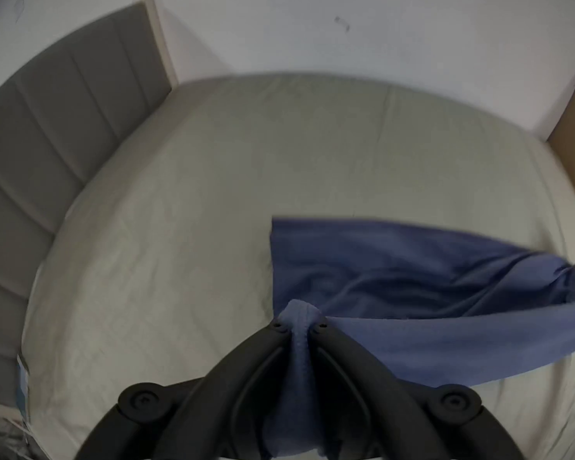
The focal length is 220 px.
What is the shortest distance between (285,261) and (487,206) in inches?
13.64

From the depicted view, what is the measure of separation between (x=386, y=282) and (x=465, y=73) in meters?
0.71

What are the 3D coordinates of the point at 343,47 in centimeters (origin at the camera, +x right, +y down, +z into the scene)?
(15.3, -52.2, 47.1)

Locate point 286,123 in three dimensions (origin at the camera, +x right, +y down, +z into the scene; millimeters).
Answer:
(-3, -208, 398)

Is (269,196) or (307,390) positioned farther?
(269,196)

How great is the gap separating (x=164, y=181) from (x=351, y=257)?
32.7 cm

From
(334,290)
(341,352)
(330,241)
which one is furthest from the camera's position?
(330,241)

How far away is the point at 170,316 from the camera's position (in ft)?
0.75

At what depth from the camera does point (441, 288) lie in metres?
0.20

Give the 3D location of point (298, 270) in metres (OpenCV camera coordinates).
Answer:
(0.012, 0.045, 0.237)

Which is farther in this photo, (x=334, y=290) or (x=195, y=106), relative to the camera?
(x=195, y=106)

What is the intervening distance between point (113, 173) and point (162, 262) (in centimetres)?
30.5

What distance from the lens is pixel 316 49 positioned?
1.620ft

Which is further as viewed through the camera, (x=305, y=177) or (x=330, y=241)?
(x=305, y=177)

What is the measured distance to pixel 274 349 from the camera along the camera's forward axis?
7.8cm

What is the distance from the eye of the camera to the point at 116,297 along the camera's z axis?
0.24 m

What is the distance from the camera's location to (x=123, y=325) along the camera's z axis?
0.22m

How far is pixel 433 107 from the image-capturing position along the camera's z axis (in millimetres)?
428

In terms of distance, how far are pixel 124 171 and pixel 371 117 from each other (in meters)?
0.54

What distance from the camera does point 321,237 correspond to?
254 millimetres

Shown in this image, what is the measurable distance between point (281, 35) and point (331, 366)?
28.90 inches

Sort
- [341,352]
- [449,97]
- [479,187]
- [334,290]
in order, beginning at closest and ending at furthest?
[341,352] < [334,290] < [479,187] < [449,97]

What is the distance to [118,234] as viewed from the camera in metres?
0.29
